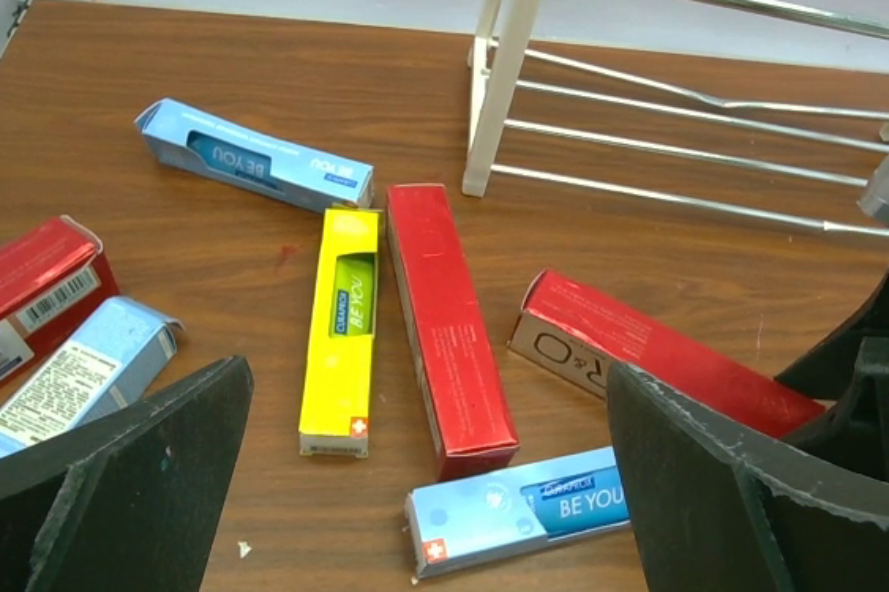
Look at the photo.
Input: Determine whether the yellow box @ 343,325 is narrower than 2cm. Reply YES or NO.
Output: NO.
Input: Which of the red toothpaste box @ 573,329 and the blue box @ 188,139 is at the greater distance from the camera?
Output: The blue box is deeper.
